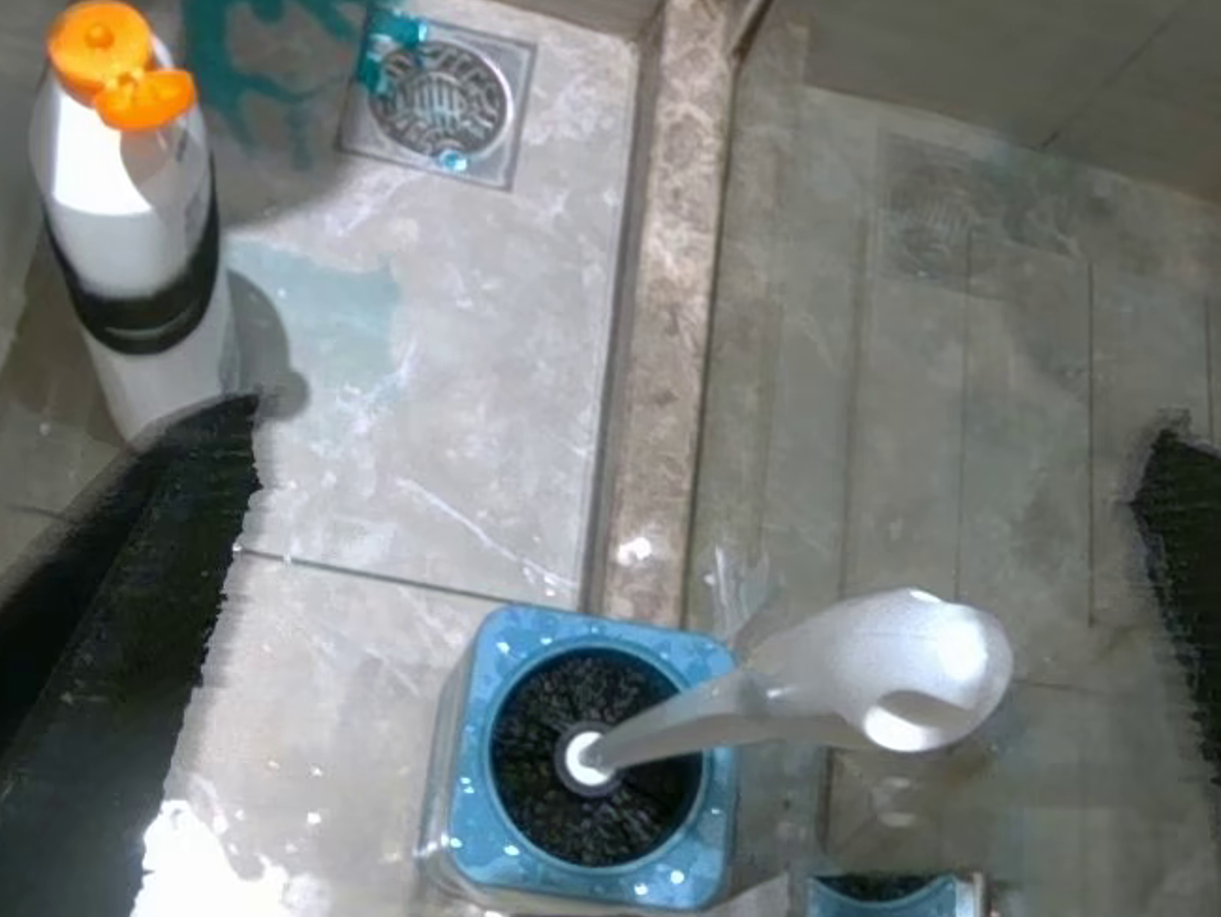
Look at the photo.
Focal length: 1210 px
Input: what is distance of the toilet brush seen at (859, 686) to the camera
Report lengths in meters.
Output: It's roughly 0.189 m from the lens.
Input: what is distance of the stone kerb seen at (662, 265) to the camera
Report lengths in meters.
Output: It's roughly 0.652 m from the lens.
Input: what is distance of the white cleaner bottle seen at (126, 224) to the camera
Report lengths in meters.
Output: It's roughly 0.407 m from the lens.
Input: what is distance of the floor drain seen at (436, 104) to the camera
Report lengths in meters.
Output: It's roughly 0.703 m from the lens.
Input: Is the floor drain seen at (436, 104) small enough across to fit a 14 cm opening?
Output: yep
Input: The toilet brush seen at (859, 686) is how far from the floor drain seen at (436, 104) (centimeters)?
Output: They're about 59.2 cm apart.
